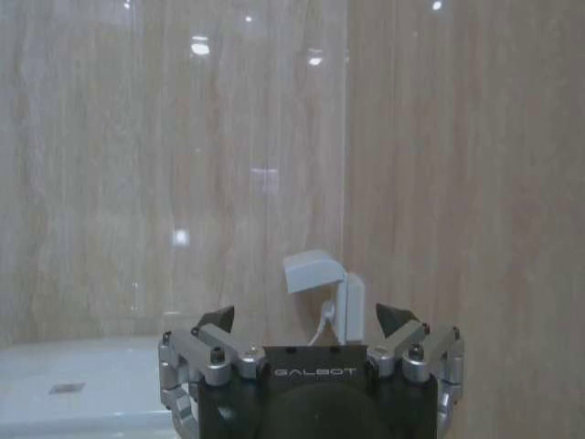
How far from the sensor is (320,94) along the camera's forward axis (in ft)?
2.383

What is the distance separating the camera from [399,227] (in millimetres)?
449

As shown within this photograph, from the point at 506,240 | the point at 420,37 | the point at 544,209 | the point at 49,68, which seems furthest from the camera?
the point at 49,68

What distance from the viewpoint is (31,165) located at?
2.077 feet

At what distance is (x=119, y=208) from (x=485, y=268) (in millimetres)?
705

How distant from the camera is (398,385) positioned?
4.51 inches

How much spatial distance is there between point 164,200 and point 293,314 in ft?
1.221

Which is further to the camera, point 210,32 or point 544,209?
point 210,32

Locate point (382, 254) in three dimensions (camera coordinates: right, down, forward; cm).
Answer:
(15.0, 4.1, 50.8)

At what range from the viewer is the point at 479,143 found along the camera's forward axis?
0.944 ft

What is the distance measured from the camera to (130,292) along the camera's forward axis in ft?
2.210

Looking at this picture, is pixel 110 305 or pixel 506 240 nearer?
pixel 506 240

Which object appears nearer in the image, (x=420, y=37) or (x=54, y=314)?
(x=420, y=37)

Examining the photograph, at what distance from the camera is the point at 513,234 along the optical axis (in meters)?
0.250

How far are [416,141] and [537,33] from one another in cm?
17.9

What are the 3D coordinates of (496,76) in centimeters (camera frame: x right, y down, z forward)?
(18.5, -10.1, 26.7)

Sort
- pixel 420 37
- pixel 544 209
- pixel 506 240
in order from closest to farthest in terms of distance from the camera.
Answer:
pixel 544 209, pixel 506 240, pixel 420 37

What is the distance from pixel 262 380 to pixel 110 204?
68.7cm

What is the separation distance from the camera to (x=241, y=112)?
703 mm

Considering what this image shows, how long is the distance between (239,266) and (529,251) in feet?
1.925

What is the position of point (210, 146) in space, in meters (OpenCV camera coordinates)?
(-0.202, -0.135, 0.694)

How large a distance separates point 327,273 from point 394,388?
481mm

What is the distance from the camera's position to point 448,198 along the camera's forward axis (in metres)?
0.336
